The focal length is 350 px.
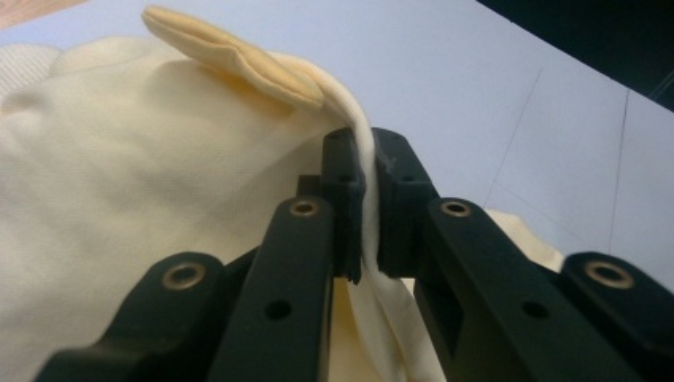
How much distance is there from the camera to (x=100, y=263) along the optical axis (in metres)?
0.15

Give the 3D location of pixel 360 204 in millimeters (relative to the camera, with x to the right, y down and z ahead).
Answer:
(6, 4, 91)

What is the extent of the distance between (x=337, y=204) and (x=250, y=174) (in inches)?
3.80

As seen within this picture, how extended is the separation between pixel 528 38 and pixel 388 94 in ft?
0.71

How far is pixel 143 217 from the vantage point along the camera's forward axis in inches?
6.62

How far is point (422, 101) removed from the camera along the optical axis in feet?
0.90

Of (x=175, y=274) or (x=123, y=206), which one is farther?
(x=123, y=206)

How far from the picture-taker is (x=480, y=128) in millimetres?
274

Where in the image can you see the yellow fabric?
[364,158]

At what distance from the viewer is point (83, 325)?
142 millimetres

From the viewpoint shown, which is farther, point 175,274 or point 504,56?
point 504,56

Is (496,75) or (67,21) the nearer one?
(67,21)

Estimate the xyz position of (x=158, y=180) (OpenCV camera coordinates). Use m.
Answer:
(-0.089, -0.005, 0.172)

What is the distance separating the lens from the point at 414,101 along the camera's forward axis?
10.63 inches

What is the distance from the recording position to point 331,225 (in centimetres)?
7.6

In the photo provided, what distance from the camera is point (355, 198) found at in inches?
3.48

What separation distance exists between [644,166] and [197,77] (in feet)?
1.21

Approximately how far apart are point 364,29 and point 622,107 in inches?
10.75
